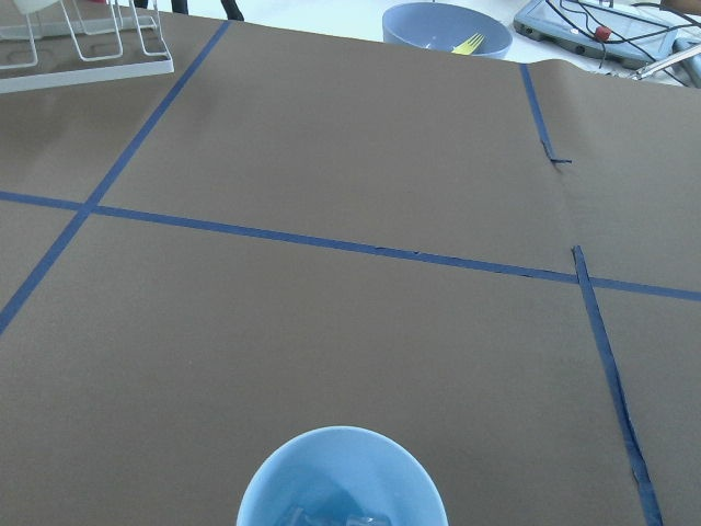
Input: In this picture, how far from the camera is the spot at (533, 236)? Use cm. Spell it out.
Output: Forty-four centimetres
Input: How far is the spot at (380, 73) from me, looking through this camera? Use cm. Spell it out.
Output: Sixty-two centimetres
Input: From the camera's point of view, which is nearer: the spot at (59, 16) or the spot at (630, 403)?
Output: The spot at (630, 403)
